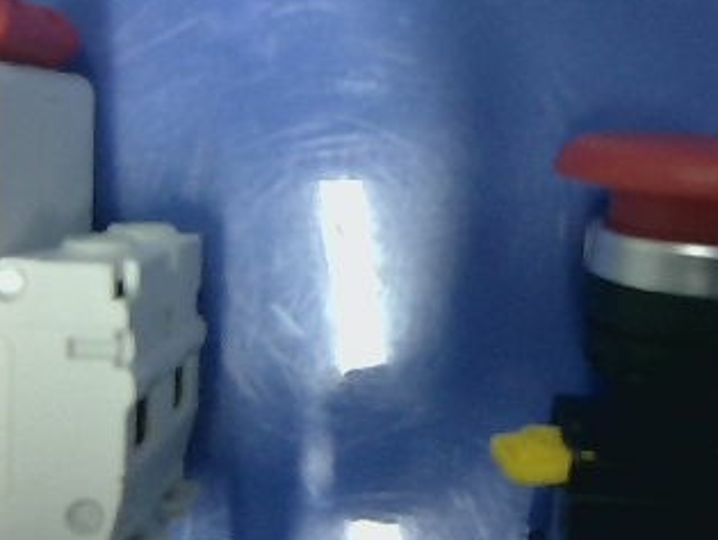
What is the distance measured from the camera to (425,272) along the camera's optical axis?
0.16 m

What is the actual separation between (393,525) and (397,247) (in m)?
0.04

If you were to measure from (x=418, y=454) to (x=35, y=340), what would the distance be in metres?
0.06

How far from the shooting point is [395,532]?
0.16m

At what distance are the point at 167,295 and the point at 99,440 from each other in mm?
21

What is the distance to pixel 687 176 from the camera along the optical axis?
12.3 cm

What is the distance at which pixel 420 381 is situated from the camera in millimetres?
159

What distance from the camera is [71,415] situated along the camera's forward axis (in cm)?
13.0

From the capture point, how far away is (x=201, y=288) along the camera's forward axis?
0.16 metres

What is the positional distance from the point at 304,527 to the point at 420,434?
0.074 ft

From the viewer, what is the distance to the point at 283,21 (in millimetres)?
155

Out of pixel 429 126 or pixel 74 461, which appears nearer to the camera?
pixel 74 461

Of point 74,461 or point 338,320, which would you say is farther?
point 338,320

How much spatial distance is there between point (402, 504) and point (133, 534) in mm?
41

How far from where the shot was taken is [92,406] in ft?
0.43

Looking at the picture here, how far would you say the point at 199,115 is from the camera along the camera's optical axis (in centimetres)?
15.7

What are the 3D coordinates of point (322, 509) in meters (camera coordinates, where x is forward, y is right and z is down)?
(0.163, -0.005, 0.036)

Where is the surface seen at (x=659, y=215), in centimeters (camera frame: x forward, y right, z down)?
(12.6, 3.7, -0.7)

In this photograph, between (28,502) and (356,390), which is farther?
(356,390)

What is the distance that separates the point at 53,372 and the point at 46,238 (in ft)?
0.07

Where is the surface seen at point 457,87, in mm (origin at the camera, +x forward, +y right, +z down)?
(153, 14, -27)
